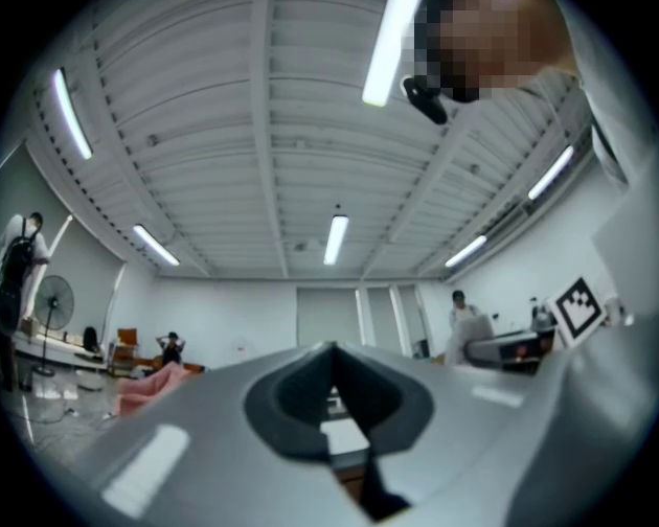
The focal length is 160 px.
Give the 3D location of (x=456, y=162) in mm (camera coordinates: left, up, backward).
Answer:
(-1636, 1320, -1487)

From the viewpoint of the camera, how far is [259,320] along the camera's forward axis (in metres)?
3.168

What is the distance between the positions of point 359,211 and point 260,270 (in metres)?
2.630

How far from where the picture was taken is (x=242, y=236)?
8.274ft

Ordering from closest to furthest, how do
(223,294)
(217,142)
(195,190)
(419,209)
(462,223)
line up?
(217,142) < (195,190) < (419,209) < (462,223) < (223,294)

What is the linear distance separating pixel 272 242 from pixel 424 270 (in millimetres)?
3825

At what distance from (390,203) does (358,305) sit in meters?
2.601

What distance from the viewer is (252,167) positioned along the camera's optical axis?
151.4 centimetres

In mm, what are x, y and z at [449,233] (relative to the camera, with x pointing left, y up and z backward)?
(-2530, 643, -2811)

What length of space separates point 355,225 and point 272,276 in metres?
2.240

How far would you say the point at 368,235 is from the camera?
2775 mm

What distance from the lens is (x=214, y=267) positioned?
3.313 m

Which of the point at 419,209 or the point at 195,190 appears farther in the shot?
the point at 419,209

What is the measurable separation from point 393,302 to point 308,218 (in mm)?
3179

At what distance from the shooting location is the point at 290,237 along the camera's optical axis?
105.28 inches

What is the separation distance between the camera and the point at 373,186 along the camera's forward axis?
186.5cm

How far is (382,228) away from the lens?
2613 millimetres

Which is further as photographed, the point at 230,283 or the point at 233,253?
the point at 230,283

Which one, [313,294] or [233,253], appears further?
[313,294]

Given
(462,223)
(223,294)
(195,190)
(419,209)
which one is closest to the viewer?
(195,190)

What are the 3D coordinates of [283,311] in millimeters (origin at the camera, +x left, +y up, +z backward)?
(1029, -1075, -3381)

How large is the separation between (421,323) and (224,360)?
492.2cm

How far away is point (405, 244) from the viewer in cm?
308.9
